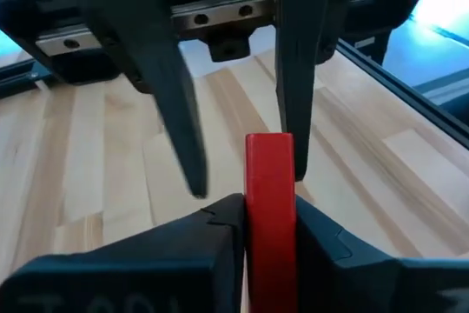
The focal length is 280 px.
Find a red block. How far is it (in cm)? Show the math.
Pixel: (269, 147)
Edges: (248, 224), (295, 222)
Size in pixels = √((295 − 248)² + (224 − 222)²) = 47 px
Physical size ≈ 1.4 cm
Distance = focal length × physical size / size in pixels = 280 × 1.4 / 47 = 8.3 cm
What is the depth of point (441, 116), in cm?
27.1
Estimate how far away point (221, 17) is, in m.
0.123
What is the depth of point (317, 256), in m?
0.065
